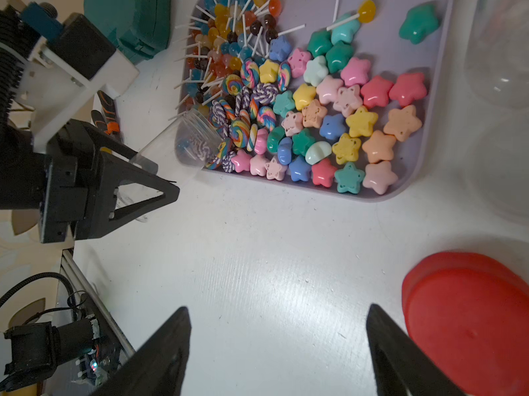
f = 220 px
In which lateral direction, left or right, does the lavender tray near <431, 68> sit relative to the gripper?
right
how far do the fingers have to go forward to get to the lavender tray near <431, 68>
about 11.9 centimetres
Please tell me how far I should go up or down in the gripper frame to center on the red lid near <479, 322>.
2.3 centimetres down
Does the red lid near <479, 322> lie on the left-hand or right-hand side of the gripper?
right
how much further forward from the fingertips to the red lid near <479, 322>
about 1.6 centimetres
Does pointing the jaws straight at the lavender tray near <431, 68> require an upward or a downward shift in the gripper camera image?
up
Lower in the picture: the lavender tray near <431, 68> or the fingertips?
the fingertips
